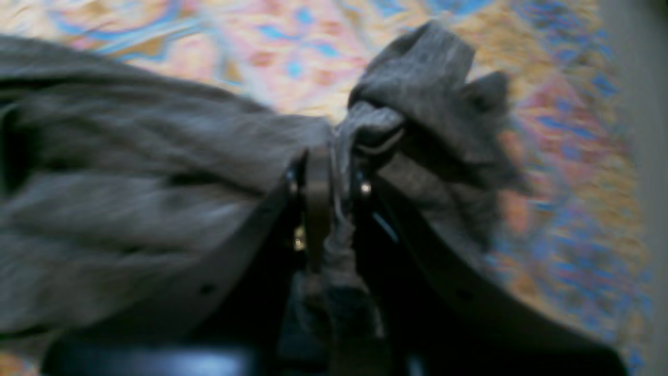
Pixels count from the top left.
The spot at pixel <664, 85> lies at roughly 33.9 cm from the camera.
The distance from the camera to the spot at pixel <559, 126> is 26.4 cm.
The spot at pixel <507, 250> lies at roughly 21.2 cm from the camera.
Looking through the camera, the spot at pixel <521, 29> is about 28.9 cm away.
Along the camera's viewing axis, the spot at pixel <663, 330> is 23.0 cm out.
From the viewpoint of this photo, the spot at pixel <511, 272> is 20.8 cm away.
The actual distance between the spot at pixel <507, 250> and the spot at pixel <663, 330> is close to 16.1 cm.
